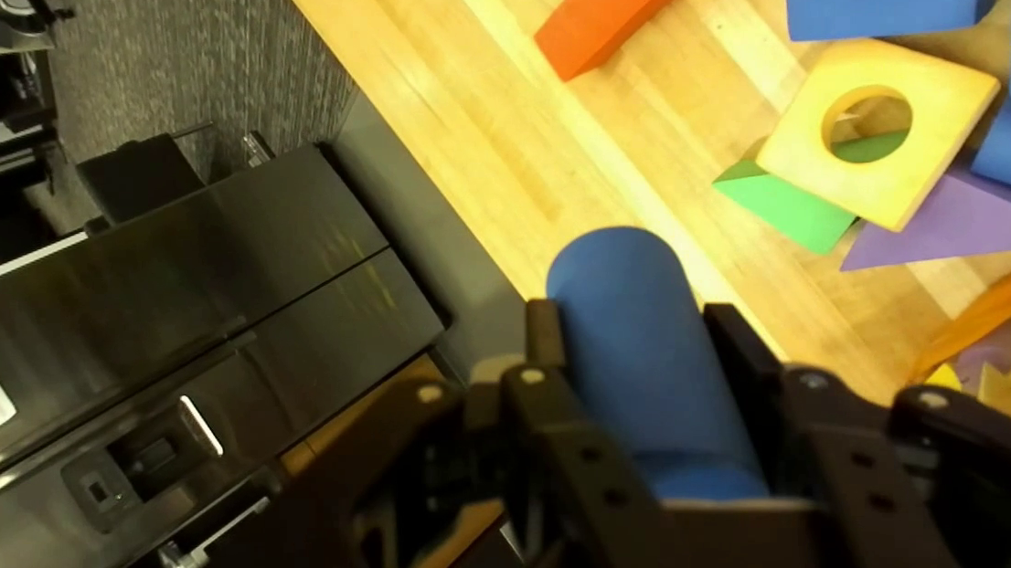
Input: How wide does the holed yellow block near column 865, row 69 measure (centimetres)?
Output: 7.6 centimetres.
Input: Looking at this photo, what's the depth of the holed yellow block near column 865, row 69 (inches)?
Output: 12.4 inches.
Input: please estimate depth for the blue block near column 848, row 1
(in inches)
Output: 11.7 inches.
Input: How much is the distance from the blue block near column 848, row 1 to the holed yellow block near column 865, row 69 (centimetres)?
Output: 3.5 centimetres.
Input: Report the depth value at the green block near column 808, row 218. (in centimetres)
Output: 35.6 centimetres.
